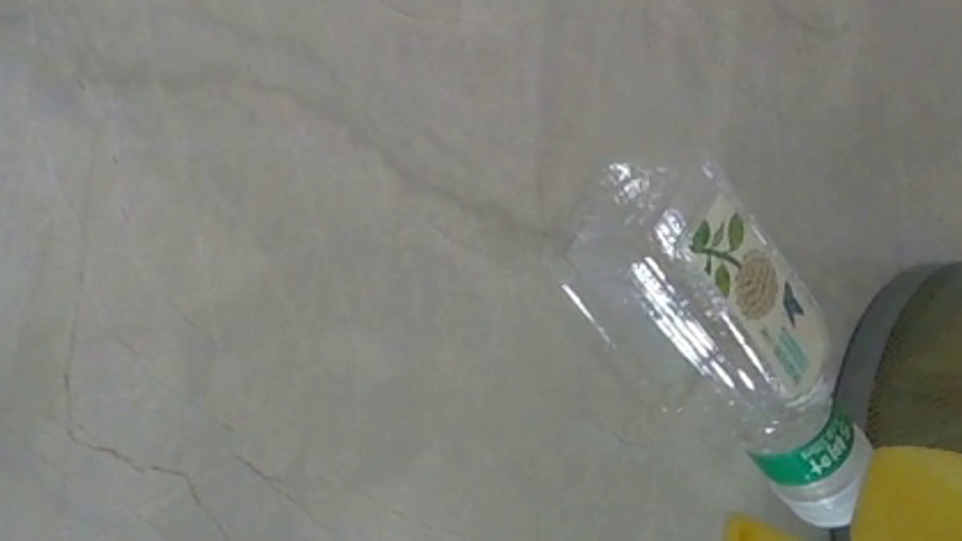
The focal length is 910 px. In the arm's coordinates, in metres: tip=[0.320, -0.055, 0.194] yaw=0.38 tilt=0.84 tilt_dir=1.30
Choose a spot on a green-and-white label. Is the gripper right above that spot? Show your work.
Green-and-white label: pixel (818, 459)
Where the gripper would land: (23, 394)
Offset right in the picture ≈ 0.269 m
Offset up in the picture ≈ -0.033 m
Picture right, in the arm's axes = (cos(yaw), sin(yaw)) = (cos(0.38), sin(0.38)) = (0.929, 0.371)
Picture up, in the arm's axes = (-sin(yaw), cos(yaw)) = (-0.371, 0.929)
Move = offset right × picture right + offset up × picture up = 0.269 × (0.929, 0.371) + (-0.033) × (-0.371, 0.929) = (0.262, 0.069) m
Target = tip + move = (0.320, -0.055) + (0.262, 0.069) = (0.582, 0.014) m
Length of the move = √(0.262² + 0.069²) = 0.271 m
Lined up (within 0.02 m)? 0.271 ≥ 0.02, so no
